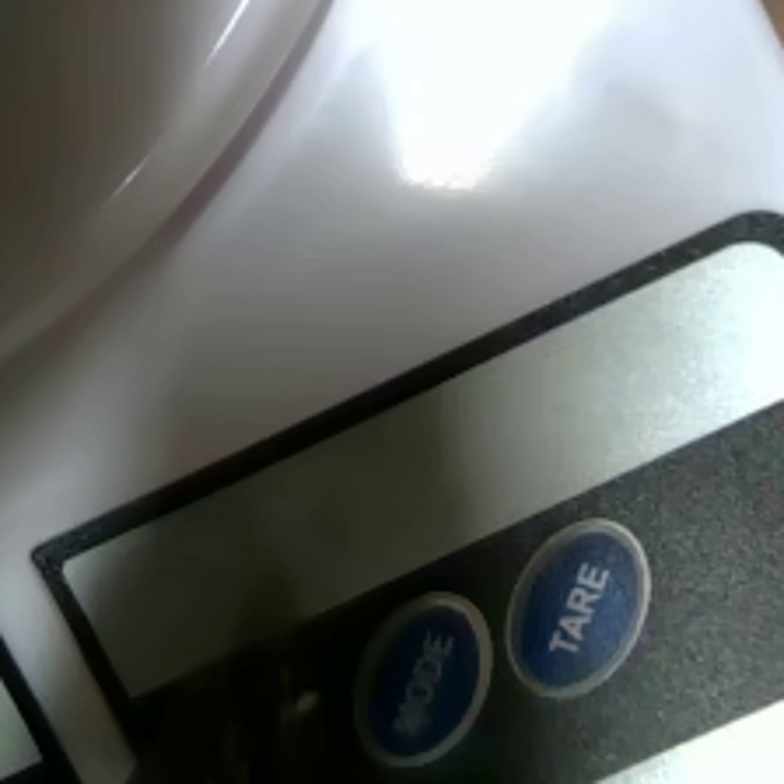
(1) The TARE button seen at (586, 582) width in mm? Use a full sentence.
Solution: In reality, the TARE button seen at (586, 582) is 11 millimetres wide.
(2) How long is the TARE button seen at (586, 582) at its longest point in mm? Use a full sentence.
Solution: Measured along its longest side, the TARE button seen at (586, 582) is about 16 millimetres.
(3) How far from the TARE button seen at (586, 582) is the white scale seen at (421, 337) in mm? Use a full sentence.
Solution: From the white scale seen at (421, 337) to the TARE button seen at (586, 582) it is 25 millimetres.
